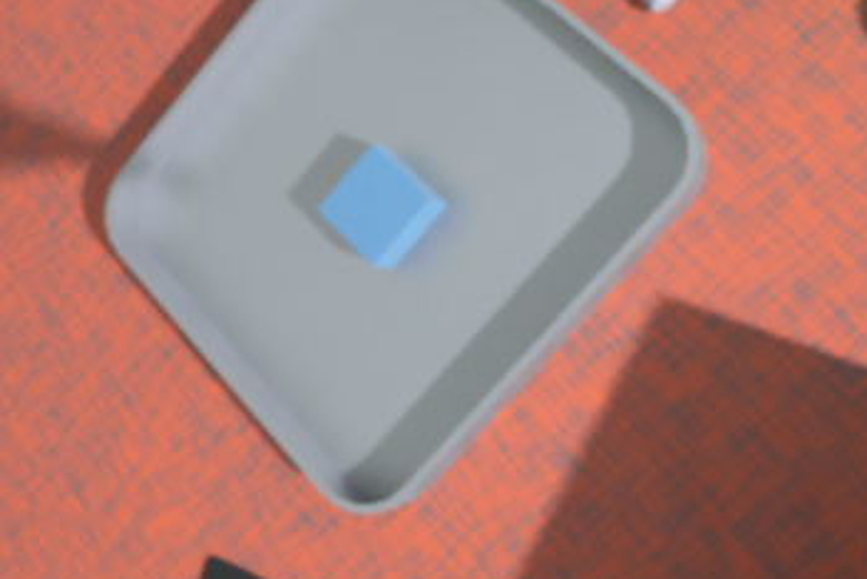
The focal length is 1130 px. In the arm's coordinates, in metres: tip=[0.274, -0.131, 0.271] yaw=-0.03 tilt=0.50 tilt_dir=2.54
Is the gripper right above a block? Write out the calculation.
Block: at (381, 207)
Going straight down, the gripper lands at: (691, 426)
Gap right in the picture ≈ -0.093 m
Gap up in the picture ≈ 0.066 m
Picture right, in the arm's axes = (cos(yaw), sin(yaw)) = (cos(-0.03), sin(-0.03)) = (1.000, -0.030)
Picture up, in the arm's axes = (-sin(yaw), cos(yaw)) = (0.030, 1.000)
Move = gap right · picture right + gap up · picture up = -0.093 · (1.000, -0.030) + 0.066 · (0.030, 1.000) = (-0.091, 0.069) m
Target = tip + move = (0.274, -0.131) + (-0.091, 0.069) = (0.183, -0.062) m
Length of the move = √((-0.091)² + 0.069²) = 0.114 m
Lined up (within 0.02 m)? 0.114 ≥ 0.02, so no
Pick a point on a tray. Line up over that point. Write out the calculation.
Tray: at (468, 125)
Going straight down, the gripper lands at: (691, 426)
Gap right in the picture ≈ -0.070 m
Gap up in the picture ≈ 0.095 m
Picture right, in the arm's axes = (cos(yaw), sin(yaw)) = (cos(-0.03), sin(-0.03)) = (1.000, -0.030)
Picture up, in the arm's axes = (-sin(yaw), cos(yaw)) = (0.030, 1.000)
Move = gap right · picture right + gap up · picture up = -0.070 · (1.000, -0.030) + 0.095 · (0.030, 1.000) = (-0.067, 0.097) m
Target = tip + move = (0.274, -0.131) + (-0.067, 0.097) = (0.207, -0.034) m
Length of the move = √((-0.067)² + 0.097²) = 0.118 m
Lined up before moving (within 0.02 m)? 0.118 ≥ 0.02, so no
